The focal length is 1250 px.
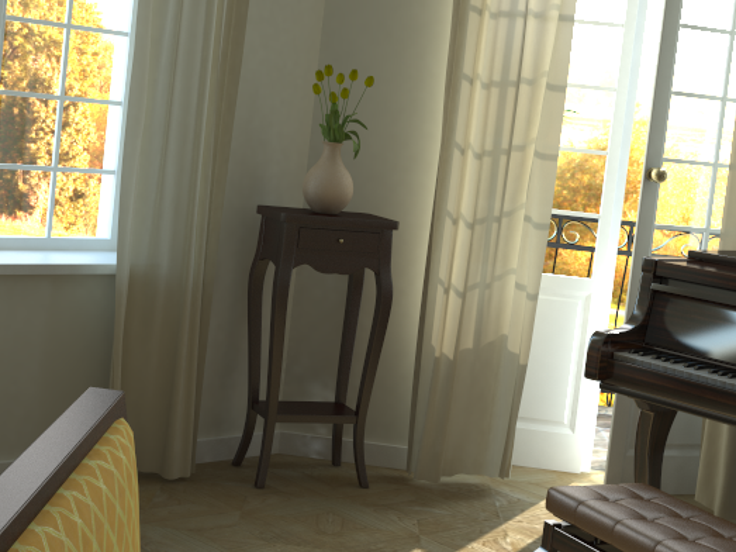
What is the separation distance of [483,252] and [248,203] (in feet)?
3.34

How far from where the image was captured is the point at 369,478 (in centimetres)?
544

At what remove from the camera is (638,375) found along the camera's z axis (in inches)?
162

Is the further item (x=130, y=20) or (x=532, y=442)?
(x=532, y=442)

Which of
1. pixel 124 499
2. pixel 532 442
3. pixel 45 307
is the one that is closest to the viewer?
pixel 124 499

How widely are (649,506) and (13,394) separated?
2380 millimetres

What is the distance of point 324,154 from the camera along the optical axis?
202 inches

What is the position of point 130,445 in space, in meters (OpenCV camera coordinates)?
(-0.33, 0.24, 1.73)

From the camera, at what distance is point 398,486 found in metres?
5.37

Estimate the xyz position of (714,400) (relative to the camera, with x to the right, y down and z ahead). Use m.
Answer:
(1.04, 0.37, 3.94)

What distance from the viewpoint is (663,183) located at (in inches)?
219

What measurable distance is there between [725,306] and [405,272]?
1.70 metres

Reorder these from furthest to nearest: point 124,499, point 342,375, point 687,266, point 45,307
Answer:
point 342,375 > point 45,307 > point 687,266 > point 124,499

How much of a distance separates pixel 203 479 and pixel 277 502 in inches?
14.0

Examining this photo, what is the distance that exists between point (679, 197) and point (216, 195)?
81.1 inches

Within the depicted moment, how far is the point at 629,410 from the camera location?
5.64 meters

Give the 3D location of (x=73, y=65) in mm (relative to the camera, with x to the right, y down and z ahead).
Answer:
(-1190, -851, 4933)

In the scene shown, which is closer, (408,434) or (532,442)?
(408,434)

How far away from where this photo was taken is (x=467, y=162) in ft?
17.5

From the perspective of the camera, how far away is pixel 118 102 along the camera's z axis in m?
5.11

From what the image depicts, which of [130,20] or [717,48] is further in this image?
[717,48]

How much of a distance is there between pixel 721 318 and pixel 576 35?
1999 mm

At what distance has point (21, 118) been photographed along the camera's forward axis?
15.8 ft
